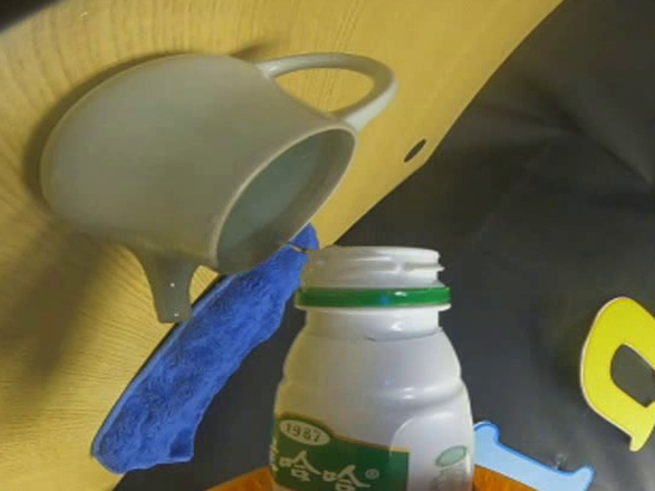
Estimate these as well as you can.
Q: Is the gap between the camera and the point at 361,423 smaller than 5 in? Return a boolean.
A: True
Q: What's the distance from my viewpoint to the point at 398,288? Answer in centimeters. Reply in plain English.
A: In camera coordinates, the point at 398,288 has a depth of 8.9 cm.
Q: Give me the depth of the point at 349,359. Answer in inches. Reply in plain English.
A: The point at 349,359 has a depth from the camera of 3.4 in.
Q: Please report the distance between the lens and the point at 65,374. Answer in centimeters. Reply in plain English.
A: In this image, the depth of the point at 65,374 is roughly 16.1 cm.
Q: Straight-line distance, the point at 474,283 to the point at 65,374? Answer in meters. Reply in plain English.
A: From the point at 474,283 to the point at 65,374 it is 0.629 m.
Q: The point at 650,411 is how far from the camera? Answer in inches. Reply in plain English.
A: The point at 650,411 appears at a camera distance of 20.0 in.
